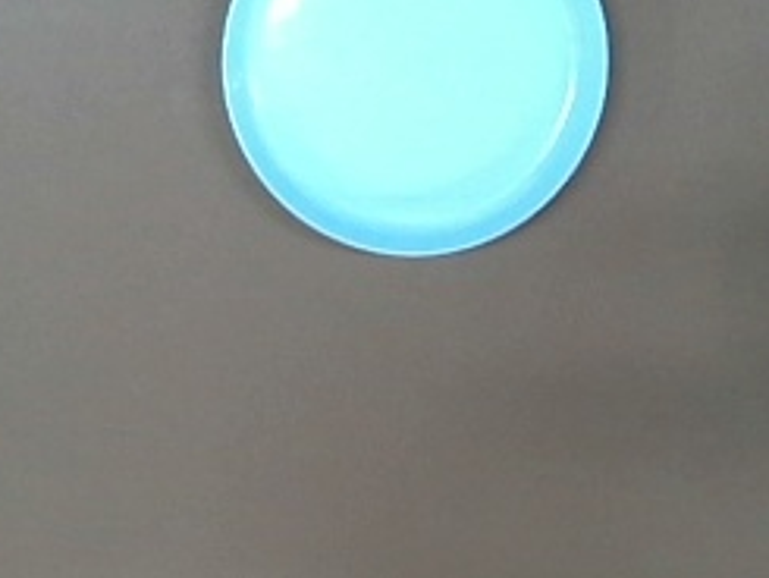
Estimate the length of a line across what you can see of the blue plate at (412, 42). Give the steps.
Actual span ≈ 18.5 cm
Edges: (224, 62), (607, 62)
Span in pixels = 607 − 224 = 383 px
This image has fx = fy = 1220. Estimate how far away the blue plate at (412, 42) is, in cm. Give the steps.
Depth = focal length × actual span / span in pixels = 1220 × 18.5 / 383 = 58.9 cm
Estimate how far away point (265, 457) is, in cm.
63.8
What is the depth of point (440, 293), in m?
0.622
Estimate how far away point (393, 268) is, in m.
0.620
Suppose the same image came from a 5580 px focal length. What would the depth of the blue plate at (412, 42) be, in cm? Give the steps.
Depth = focal length × actual span / span in pixels = 5580 × 18.5 / 383 = 269.5 cm
